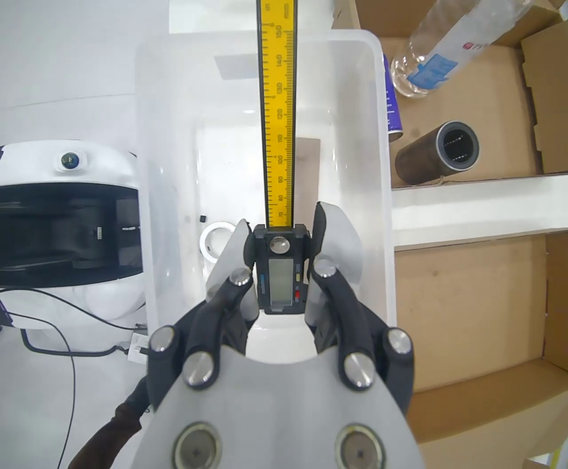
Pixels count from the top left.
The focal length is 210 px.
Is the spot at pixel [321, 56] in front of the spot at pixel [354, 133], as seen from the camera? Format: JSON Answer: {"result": true}
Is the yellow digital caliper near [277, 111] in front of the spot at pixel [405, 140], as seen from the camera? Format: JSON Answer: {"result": true}
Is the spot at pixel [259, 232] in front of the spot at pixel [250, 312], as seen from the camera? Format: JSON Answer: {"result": false}
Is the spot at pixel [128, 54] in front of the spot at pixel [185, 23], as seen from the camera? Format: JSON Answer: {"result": false}
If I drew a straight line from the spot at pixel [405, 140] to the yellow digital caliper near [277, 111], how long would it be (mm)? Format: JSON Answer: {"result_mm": 240}
